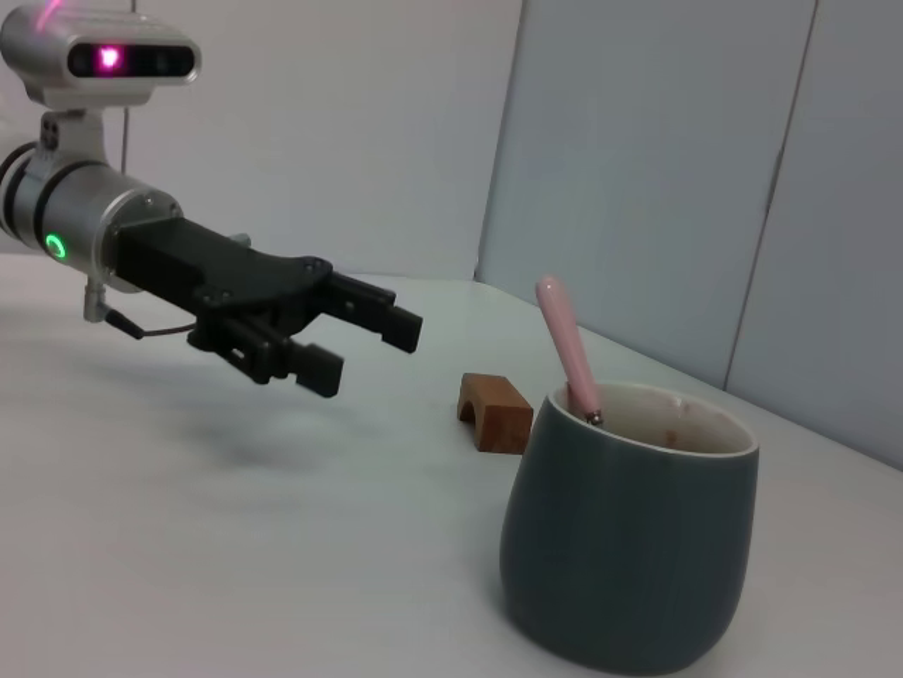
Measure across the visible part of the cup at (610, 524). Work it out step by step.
Real span: about 8.5 cm
Opposite edges: (508, 504), (746, 552)
Apparent span = sqrt((746 - 508)^2 + (552 - 504)^2) = 243 px
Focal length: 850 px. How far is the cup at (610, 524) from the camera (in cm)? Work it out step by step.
Distance from the camera = focal length * real span / apparent span = 850 * 8.5 / 243 = 29.7 cm
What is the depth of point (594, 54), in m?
0.861
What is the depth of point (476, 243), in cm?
102.4
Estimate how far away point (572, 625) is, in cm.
29.9
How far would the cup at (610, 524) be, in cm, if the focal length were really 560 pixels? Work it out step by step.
Distance from the camera = focal length * real span / apparent span = 560 * 8.5 / 243 = 19.6 cm
